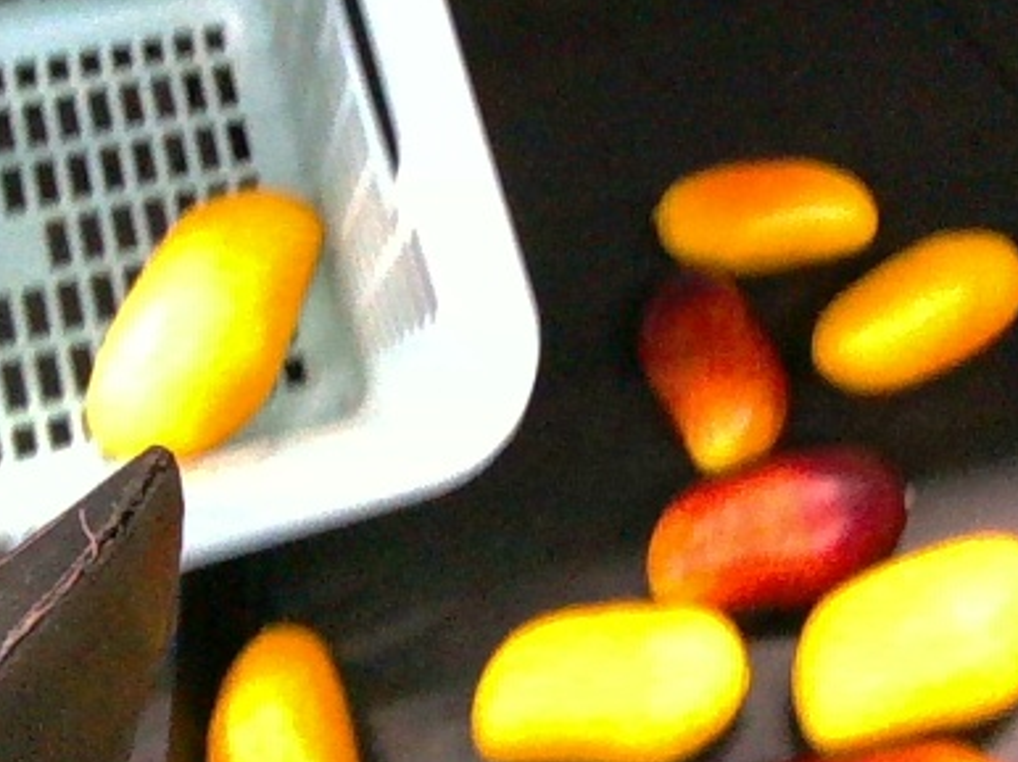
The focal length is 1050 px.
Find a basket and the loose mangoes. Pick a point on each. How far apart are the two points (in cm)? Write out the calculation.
Basket: pixel (449, 309), depth: about 26.1 cm
Loose mangoes: pixel (610, 681), depth: about 40.1 cm
Gap across the image: about 15.8 cm
Depth gap = 40.1 - 26.1 = 14.0 cm
Total distance = sqrt(gap across the image^2 + depth gap^2) = sqrt(15.8^2 + 14.0^2) = 21.1 cm
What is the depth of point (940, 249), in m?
0.522
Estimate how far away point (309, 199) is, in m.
0.440
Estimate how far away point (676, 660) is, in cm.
40.0
